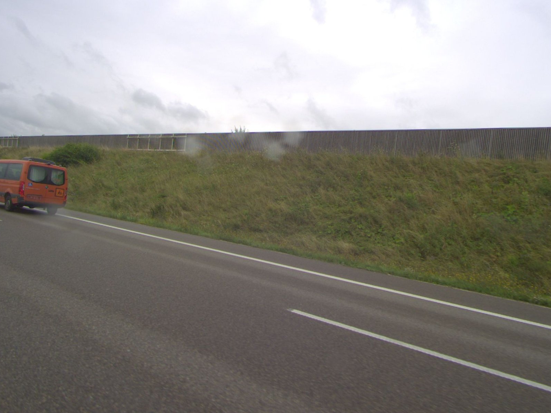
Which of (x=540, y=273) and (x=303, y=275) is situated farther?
(x=540, y=273)

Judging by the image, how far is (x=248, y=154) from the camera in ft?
98.4

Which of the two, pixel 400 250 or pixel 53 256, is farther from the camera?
pixel 400 250

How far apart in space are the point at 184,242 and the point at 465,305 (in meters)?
9.40

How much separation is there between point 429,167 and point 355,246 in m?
7.93

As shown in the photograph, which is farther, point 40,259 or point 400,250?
point 400,250

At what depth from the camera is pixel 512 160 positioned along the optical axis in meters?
19.5

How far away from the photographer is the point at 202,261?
9.13 metres

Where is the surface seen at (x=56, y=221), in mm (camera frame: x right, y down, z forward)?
(-9039, 615, 14414)

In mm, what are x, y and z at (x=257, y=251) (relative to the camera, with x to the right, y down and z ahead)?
(-707, 1693, 13192)

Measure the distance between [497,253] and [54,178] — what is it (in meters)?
19.5

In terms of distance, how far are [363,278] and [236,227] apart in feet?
39.5

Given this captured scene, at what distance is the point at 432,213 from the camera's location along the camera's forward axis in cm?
1714

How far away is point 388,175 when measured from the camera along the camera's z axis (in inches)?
840

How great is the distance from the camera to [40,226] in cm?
1214

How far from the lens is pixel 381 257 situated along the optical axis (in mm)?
15319

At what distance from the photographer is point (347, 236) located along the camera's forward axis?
1722cm

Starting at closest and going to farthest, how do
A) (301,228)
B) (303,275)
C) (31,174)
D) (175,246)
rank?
1. (303,275)
2. (175,246)
3. (31,174)
4. (301,228)

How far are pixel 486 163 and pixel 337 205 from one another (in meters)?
9.14

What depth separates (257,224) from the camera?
1990 centimetres

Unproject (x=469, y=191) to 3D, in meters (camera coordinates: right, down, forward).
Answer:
(10.57, -0.76, 18.09)

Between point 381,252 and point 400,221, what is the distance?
229cm

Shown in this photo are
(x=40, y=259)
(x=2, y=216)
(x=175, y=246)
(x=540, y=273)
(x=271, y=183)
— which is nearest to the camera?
(x=40, y=259)
